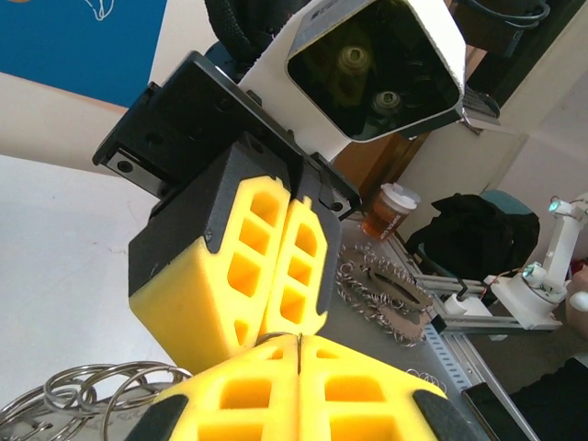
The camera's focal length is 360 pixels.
Is the point at [483, 348] located more distant from the camera compared to the point at [75, 296]?
(A) Yes
(B) No
A
Ranking the point at [459, 307] and the point at [198, 408] by distance from the camera, which comes out farther?
(A) the point at [198, 408]
(B) the point at [459, 307]
B
How far away from the viewer does the point at [103, 177] sit?
(A) 138.4 centimetres
(B) 64.4 centimetres
(C) 297.3 centimetres
(D) 30.0 centimetres
B
